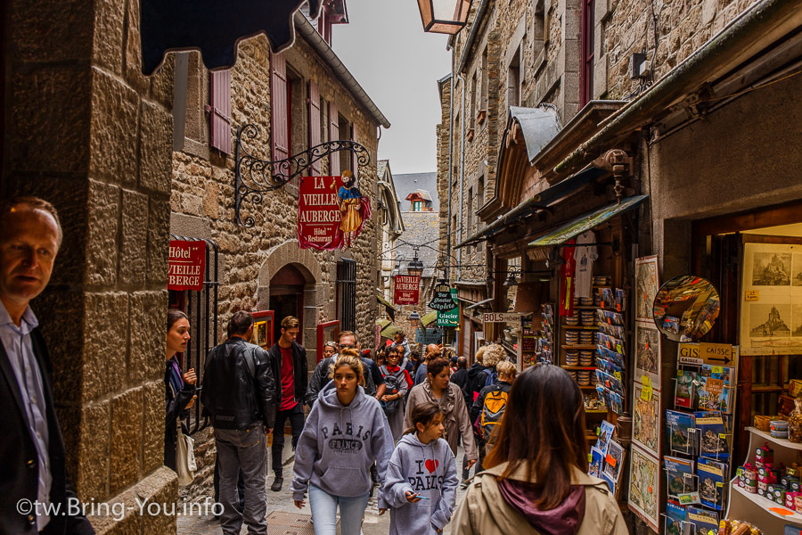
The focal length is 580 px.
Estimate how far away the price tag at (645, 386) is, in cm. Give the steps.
Edge pixels: (647, 376), (646, 400)
True size: about 18.9 cm
Apparent size = sqrt((647 - 646)^2 + (400 - 376)^2) = 24 px
Depth = focal length * true size / apparent size = 580 * 18.9 / 24 = 456.8 cm
